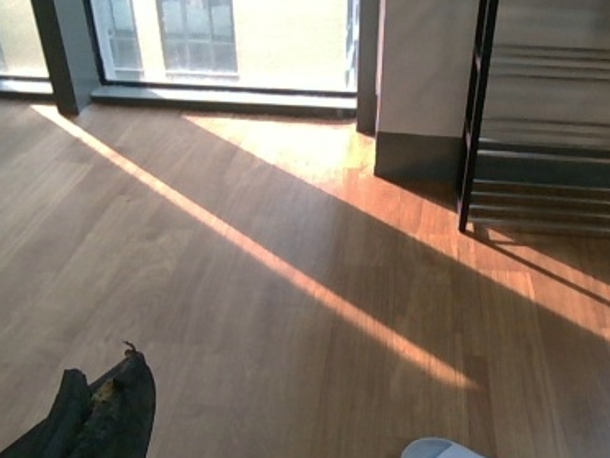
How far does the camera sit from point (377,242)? Roughly 1243 mm from the viewpoint.
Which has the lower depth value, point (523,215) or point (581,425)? Pretty sure it's point (581,425).
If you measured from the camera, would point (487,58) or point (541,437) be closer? Point (541,437) is the nearer one.
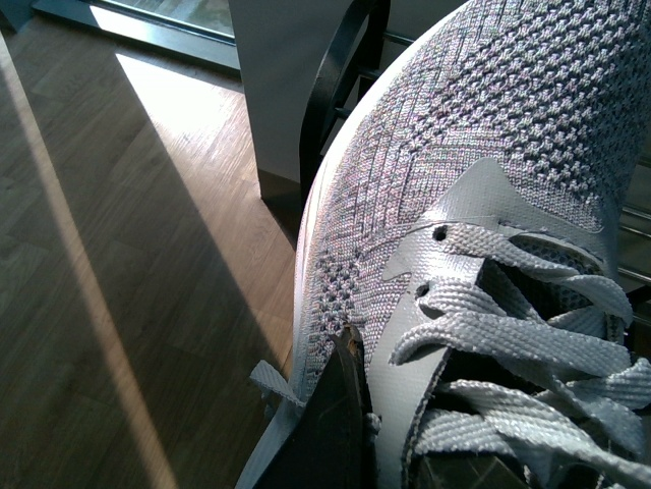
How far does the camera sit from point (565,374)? Roughly 74 mm from the viewpoint.
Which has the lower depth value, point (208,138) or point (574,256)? Pretty sure it's point (574,256).
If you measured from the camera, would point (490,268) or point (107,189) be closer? Point (490,268) is the nearer one.
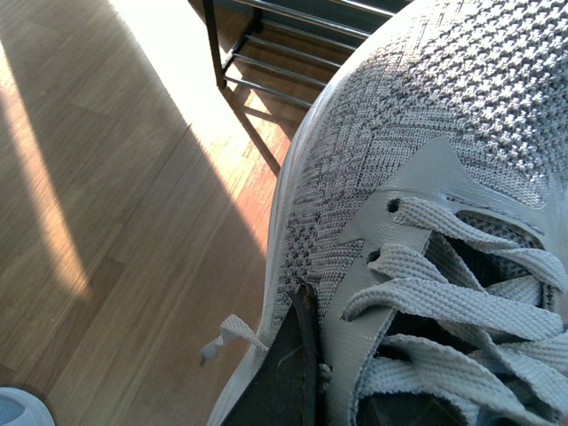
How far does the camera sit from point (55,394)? Roughly 492 mm from the viewpoint.
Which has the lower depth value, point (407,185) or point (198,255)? Pretty sure it's point (407,185).
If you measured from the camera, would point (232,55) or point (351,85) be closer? Point (351,85) is the nearer one.
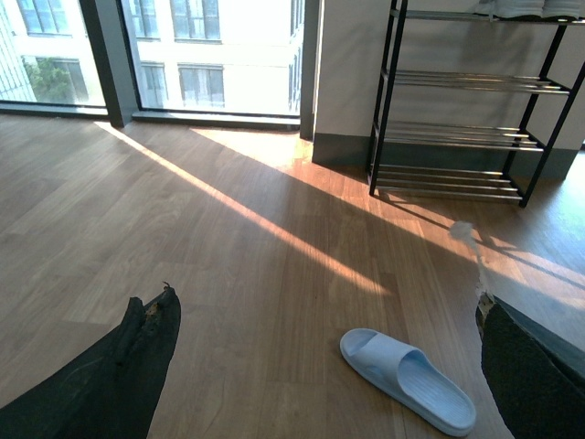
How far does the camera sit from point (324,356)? Roughly 677 mm from the viewpoint.
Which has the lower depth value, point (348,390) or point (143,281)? Pretty sure it's point (348,390).
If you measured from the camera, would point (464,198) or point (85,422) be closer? Point (85,422) is the nearer one.
